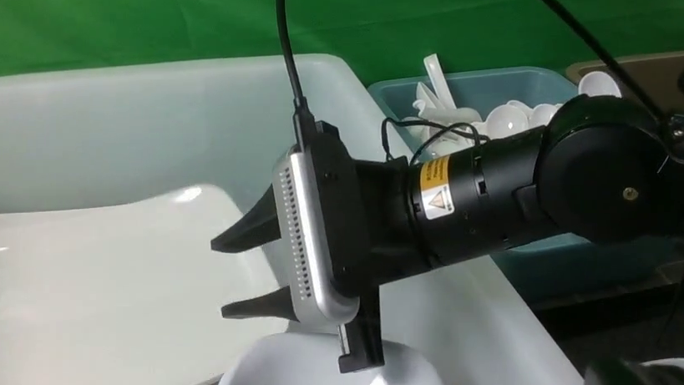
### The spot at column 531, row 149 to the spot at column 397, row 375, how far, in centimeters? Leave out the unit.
15.8

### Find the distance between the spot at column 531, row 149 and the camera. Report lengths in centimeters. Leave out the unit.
36.8

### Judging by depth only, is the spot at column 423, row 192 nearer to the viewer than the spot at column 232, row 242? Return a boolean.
True

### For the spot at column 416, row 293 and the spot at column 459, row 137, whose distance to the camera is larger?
spot at column 459, row 137

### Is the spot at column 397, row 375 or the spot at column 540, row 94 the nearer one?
spot at column 397, row 375

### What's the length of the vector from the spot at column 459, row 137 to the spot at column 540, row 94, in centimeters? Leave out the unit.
19.6

